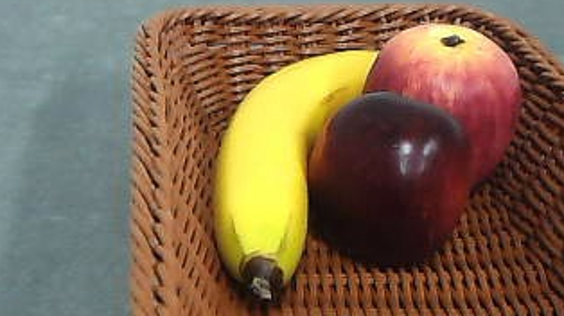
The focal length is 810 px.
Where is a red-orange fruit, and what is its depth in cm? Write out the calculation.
Pixel: (453, 78)
Edge pixels: (397, 35), (511, 139)
Size in the image = sqrt((511 - 397)^2 + (139 - 35)^2) = 154 px
Actual size ≈ 6.7 cm
Depth = focal length * actual size / size in the image = 810 * 6.7 / 154 = 35.2 cm
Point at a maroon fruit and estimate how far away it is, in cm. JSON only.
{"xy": [394, 173], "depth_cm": 29.9}
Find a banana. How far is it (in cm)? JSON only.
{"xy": [268, 169], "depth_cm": 31.5}
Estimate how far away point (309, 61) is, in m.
0.396
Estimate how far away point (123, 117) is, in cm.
45.6
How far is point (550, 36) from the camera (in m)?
0.581
